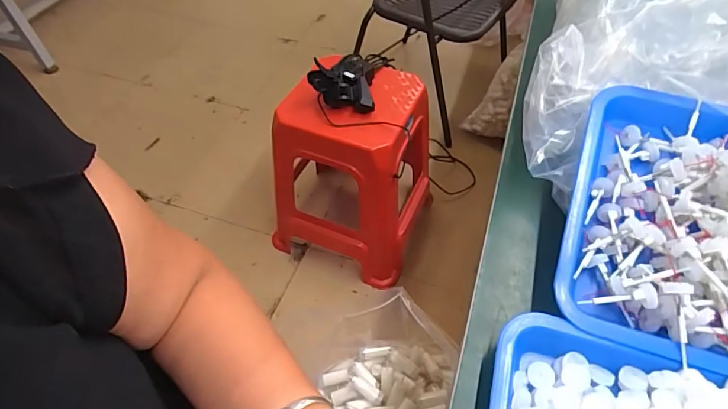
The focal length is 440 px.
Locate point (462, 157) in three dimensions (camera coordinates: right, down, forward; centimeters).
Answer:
(35.7, -17.0, 160.8)

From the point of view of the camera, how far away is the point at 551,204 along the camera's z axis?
504 millimetres

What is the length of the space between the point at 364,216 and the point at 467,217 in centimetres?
44.2

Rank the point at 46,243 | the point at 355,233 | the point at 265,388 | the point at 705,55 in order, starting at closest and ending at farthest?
the point at 46,243
the point at 265,388
the point at 705,55
the point at 355,233

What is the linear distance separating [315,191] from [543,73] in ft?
3.699

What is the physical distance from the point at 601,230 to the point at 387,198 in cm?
66.7

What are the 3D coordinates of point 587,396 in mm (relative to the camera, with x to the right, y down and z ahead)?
(175, 151, 347)

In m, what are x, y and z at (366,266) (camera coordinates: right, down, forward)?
(0.006, 0.170, 1.211)

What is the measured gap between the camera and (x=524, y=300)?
42.1 cm

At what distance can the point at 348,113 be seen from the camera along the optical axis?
1.002 meters

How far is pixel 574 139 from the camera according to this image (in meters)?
0.477

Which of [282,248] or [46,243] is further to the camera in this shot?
[282,248]

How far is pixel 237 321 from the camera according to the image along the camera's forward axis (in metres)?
0.319

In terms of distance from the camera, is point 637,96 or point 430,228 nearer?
point 637,96

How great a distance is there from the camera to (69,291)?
239mm

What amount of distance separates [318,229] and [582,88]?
82.5 centimetres

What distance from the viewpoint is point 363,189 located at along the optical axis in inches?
41.65

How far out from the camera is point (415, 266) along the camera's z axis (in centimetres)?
130.0

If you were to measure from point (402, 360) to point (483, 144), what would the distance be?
43.80 inches

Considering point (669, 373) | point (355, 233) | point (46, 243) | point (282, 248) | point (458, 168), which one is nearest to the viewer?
point (46, 243)

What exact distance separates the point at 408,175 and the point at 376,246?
38.7 cm

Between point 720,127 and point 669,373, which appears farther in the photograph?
point 720,127

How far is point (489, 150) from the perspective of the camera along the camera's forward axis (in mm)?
1619
